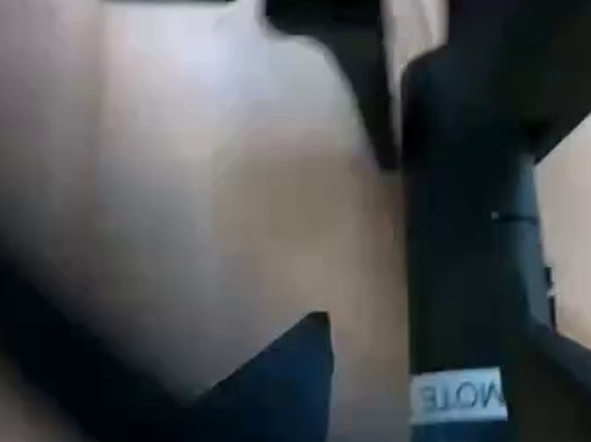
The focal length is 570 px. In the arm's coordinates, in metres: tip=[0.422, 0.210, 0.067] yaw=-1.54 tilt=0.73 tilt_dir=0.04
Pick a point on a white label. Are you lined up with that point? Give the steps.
White label: pixel (457, 395)
Where the gripper would land, going straight down: (420, 376)
Offset right in the picture: about 0.009 m
Offset up in the picture: about -0.005 m
Picture right, in the arm's axes = (cos(yaw), sin(yaw)) = (cos(-1.54), sin(-1.54)) = (0.031, -1.000)
Picture up, in the arm's axes = (-sin(yaw), cos(yaw)) = (1.000, 0.031)
Move = offset right * picture right + offset up * picture up = 0.009 * (0.031, -1.000) + (-0.005) * (1.000, 0.031) = (-0.005, -0.009) m
Goal = tip + move = (0.422, 0.210) + (-0.005, -0.009) = (0.417, 0.201) m
Distance to move = sqrt((-0.005)^2 + (-0.009)^2) = 0.010 m
Lined up (within 0.02 m)? 0.010 < 0.02, so yes
